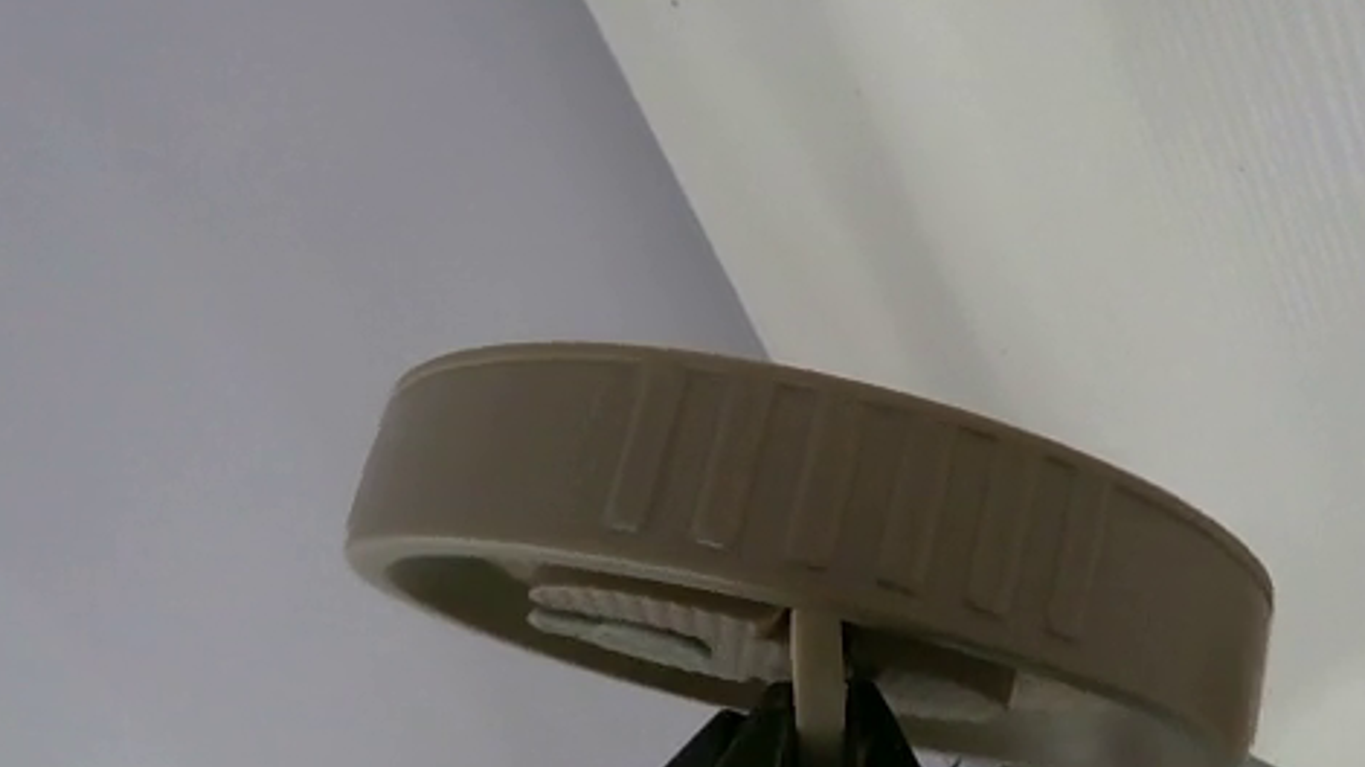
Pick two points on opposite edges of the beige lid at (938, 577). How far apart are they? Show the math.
Actual size: about 10.4 cm
Opposite edges: (372, 451), (1265, 650)
Size in the image = sqrt((1265 - 372)^2 + (650 - 451)^2) = 915 px
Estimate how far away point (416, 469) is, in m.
0.12
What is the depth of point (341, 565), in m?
0.71
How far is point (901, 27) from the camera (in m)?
0.39
